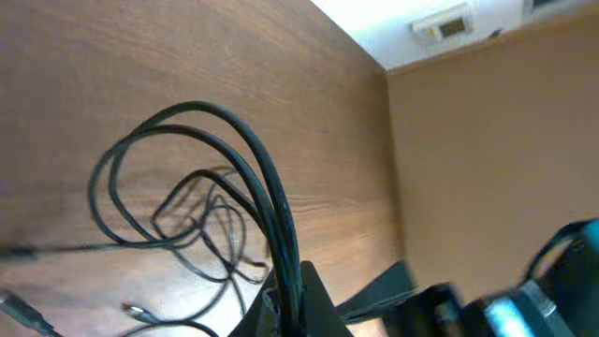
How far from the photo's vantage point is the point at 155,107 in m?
0.31

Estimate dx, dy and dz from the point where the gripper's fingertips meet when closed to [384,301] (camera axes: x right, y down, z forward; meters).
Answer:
(0.056, 0.054, 0.104)

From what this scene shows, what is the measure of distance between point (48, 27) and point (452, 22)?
786 millimetres

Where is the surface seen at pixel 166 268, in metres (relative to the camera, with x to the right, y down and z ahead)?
(-0.130, 0.096, 0.292)

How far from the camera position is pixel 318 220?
526 mm

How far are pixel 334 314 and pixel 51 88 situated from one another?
0.923 ft

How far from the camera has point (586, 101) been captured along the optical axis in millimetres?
696

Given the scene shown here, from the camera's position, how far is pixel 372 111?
82.6cm

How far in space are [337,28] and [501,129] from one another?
501 mm

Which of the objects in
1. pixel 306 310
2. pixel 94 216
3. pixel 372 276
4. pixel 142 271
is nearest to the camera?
pixel 306 310

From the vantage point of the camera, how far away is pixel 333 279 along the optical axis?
1.777 ft

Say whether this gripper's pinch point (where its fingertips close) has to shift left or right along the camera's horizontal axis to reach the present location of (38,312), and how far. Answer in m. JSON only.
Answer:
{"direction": "left", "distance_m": 0.183}

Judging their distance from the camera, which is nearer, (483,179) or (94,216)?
(94,216)

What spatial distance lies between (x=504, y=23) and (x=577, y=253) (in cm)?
78.1

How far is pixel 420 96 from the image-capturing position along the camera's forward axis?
917 millimetres

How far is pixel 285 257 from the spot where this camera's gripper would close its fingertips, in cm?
2.3

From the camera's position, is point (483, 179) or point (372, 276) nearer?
point (372, 276)

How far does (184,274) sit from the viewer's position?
1.010 ft

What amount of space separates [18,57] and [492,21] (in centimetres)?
90.3

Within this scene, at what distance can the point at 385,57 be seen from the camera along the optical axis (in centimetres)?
88.5

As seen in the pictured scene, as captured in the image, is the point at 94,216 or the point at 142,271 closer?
the point at 94,216

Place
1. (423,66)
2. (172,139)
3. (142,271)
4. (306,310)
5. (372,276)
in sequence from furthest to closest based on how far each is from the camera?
(423,66), (372,276), (172,139), (142,271), (306,310)

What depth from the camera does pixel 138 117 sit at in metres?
0.29

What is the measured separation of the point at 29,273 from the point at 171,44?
246 millimetres

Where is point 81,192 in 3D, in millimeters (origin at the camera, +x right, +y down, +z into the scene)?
(-176, 19, 243)

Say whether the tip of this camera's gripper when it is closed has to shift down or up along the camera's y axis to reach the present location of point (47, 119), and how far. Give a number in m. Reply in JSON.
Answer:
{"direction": "up", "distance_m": 0.072}

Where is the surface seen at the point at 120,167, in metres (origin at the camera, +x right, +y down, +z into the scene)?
(-0.161, -0.002, 0.270)
